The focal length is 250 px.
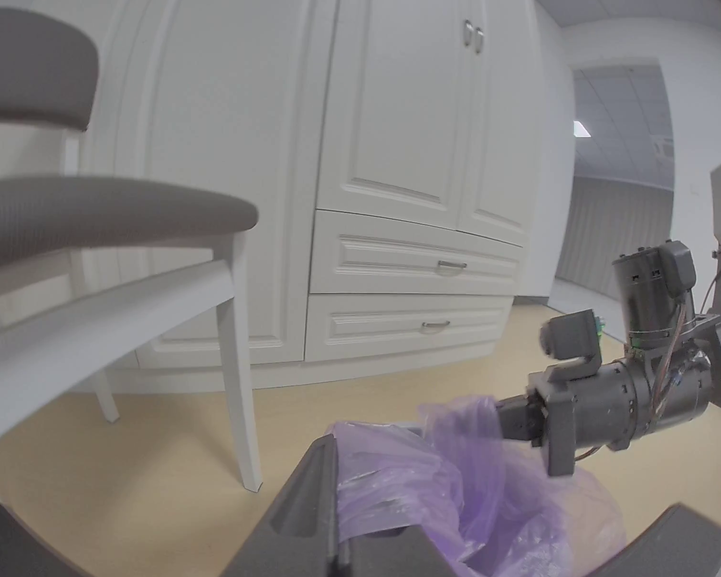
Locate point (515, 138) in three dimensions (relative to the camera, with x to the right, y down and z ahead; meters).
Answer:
(0.509, -0.491, 0.678)

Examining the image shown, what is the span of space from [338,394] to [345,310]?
0.736 ft

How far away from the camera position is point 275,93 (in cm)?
39.4

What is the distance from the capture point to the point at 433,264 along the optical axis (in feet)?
2.17

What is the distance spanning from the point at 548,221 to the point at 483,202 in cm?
168.2

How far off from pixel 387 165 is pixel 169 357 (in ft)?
2.13

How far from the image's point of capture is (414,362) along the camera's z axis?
76.4cm

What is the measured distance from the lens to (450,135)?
1.900 feet

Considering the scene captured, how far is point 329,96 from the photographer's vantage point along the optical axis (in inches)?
17.21

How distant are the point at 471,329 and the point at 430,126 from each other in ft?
2.10

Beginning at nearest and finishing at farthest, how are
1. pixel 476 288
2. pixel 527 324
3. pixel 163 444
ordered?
1. pixel 163 444
2. pixel 476 288
3. pixel 527 324

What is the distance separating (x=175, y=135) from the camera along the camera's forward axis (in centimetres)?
34.0

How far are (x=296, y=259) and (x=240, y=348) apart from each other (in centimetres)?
29.4

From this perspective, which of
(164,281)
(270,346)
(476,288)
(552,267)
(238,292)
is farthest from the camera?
(552,267)

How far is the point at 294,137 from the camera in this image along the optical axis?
17.19 inches

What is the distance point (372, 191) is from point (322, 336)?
0.36 meters

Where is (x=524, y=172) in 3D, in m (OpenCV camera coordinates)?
(0.564, -0.402, 0.735)

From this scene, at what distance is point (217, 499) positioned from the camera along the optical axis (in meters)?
0.27

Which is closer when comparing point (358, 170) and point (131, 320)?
point (131, 320)

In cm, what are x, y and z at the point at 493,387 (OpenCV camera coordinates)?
(44.2, 31.2, 72.7)

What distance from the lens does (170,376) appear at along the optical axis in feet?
1.50

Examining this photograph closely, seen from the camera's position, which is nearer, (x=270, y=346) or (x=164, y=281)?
(x=164, y=281)
